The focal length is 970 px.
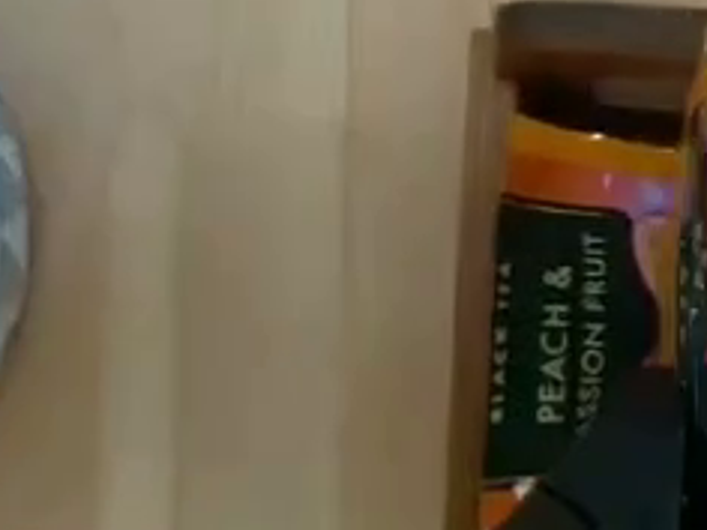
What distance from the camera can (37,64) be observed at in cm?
20.9

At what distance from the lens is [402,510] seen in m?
0.192

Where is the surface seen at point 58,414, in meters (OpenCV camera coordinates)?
(-0.054, 0.028, 0.204)

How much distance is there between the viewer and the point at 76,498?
203mm

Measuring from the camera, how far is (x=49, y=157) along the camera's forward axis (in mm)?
208

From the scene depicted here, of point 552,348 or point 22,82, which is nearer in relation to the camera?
point 552,348

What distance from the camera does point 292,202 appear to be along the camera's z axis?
0.652 feet

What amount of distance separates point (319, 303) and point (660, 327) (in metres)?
0.075

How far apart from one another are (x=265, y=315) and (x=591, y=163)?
0.080 m

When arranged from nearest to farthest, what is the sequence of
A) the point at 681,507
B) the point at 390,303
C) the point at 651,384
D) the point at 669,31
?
the point at 681,507, the point at 651,384, the point at 669,31, the point at 390,303

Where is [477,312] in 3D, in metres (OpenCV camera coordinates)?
(0.019, 0.007, 0.144)

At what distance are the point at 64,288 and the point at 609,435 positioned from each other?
14.7cm

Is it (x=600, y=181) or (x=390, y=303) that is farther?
(x=390, y=303)

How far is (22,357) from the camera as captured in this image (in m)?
0.206

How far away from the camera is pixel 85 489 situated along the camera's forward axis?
202mm

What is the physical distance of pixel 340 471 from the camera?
0.194 m

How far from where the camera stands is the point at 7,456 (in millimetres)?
205

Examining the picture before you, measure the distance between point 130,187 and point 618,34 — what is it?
0.109 meters

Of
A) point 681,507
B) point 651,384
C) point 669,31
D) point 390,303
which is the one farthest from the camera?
point 390,303

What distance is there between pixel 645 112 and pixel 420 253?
6.4 cm

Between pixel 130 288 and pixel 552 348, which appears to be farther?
pixel 130 288

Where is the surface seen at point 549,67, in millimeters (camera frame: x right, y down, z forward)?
(28, -28, 136)
